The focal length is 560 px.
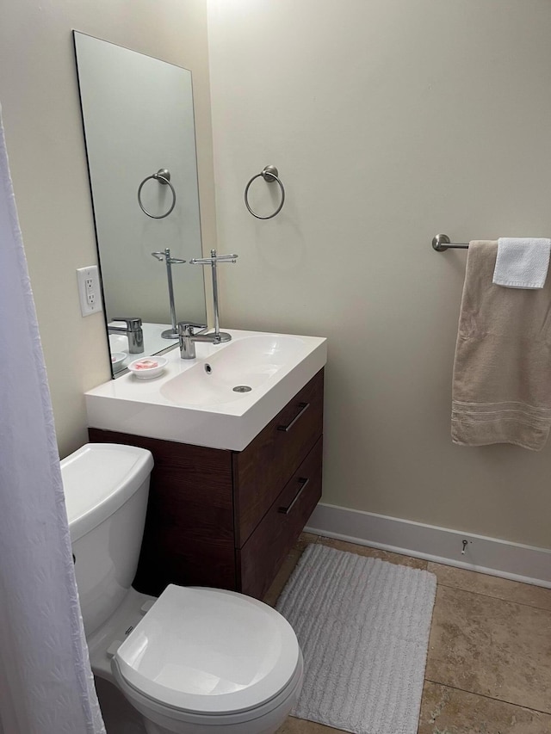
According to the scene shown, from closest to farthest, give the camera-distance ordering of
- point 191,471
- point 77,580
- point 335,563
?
point 77,580, point 191,471, point 335,563

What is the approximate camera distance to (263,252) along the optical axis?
2.09 metres

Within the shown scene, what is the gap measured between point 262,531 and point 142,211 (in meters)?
1.03

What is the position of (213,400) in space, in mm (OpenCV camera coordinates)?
(-192, 103, 1707)

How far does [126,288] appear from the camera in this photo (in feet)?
5.48

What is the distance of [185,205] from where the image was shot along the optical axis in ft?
6.33

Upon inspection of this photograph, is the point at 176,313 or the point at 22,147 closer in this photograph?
the point at 22,147

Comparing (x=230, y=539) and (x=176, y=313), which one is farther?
(x=176, y=313)

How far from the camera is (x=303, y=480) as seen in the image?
1.96 meters

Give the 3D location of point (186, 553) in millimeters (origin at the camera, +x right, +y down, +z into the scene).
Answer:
(-244, 512, 1522)

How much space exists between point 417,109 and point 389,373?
0.89 metres

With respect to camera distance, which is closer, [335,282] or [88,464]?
[88,464]

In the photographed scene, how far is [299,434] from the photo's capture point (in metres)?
1.86

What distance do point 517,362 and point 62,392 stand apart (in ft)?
4.58

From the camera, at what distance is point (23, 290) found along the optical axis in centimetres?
62

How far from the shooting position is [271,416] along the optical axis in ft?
5.09

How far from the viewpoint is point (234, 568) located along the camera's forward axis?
1480mm

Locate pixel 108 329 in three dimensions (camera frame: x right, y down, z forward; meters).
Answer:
(-0.48, -0.11, 1.59)

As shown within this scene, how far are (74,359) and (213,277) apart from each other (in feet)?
1.96

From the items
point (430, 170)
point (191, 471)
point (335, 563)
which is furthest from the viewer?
point (335, 563)

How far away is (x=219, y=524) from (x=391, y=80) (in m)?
1.47

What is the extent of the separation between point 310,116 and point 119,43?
66 cm

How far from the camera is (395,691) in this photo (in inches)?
63.8
